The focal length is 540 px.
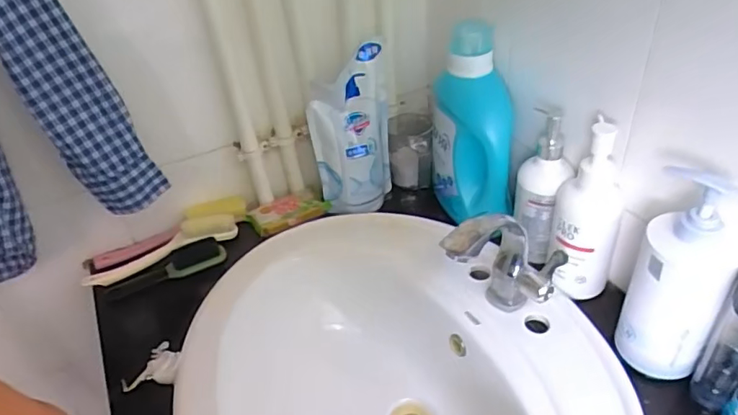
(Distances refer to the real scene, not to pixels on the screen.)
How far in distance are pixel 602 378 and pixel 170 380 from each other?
47.5cm

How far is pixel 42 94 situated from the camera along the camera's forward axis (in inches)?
24.14

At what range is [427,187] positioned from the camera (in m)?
0.854

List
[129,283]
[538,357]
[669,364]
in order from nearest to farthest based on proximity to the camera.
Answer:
1. [669,364]
2. [538,357]
3. [129,283]

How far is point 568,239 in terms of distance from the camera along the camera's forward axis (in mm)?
603

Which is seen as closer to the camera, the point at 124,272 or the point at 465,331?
the point at 465,331

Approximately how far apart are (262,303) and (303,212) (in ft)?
0.512

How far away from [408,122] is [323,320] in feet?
1.104

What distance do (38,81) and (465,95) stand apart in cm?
50.5

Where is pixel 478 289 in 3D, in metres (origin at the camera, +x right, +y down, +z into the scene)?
(0.136, 0.102, 0.670)

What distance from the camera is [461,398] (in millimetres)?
655

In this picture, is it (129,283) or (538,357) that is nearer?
(538,357)

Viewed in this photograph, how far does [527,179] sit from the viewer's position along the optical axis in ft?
2.153

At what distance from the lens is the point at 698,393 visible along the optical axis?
53.3cm

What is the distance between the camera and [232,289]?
73.7cm

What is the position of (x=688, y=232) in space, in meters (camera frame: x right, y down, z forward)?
(0.288, 0.022, 0.483)

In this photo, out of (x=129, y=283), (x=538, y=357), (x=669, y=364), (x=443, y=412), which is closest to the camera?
(x=669, y=364)

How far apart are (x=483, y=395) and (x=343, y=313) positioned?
0.208 m

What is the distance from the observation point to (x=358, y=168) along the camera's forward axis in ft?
2.548

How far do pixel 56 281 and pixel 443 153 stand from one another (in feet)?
1.839

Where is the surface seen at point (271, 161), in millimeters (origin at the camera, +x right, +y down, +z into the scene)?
(-153, -73, 840)

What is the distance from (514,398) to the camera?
59.8 cm

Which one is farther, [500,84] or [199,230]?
[199,230]
